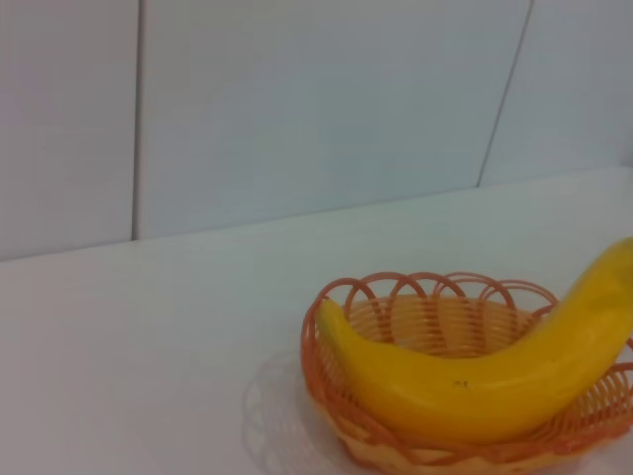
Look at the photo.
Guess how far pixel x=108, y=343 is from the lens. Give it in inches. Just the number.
12.9
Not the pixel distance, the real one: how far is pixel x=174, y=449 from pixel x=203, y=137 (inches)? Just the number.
9.0
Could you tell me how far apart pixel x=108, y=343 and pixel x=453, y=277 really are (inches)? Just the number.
10.1
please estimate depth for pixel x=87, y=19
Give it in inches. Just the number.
13.5
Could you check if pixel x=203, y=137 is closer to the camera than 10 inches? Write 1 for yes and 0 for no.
0
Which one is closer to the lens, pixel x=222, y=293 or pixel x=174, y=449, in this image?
pixel x=174, y=449
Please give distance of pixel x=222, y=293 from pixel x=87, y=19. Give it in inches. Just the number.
7.1
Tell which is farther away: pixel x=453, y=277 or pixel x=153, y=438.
pixel x=453, y=277
